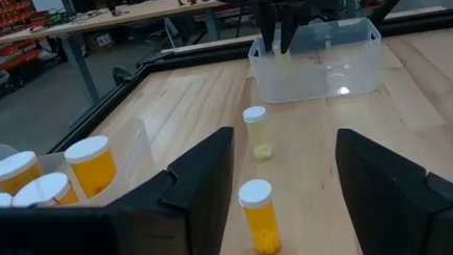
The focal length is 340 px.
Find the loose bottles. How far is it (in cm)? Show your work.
Location: (261, 214)
Opposite edges: (247, 220), (274, 215)
Size in the image = √((274 − 247)² + (220 − 215)²) = 27 px
Real size ≈ 2.2 cm
Distance = focal length × real size ÷ size in the image = 340 × 2.2 ÷ 27 = 27.7 cm
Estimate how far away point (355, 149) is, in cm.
9.0
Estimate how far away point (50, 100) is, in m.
3.345
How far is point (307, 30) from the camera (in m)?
0.583
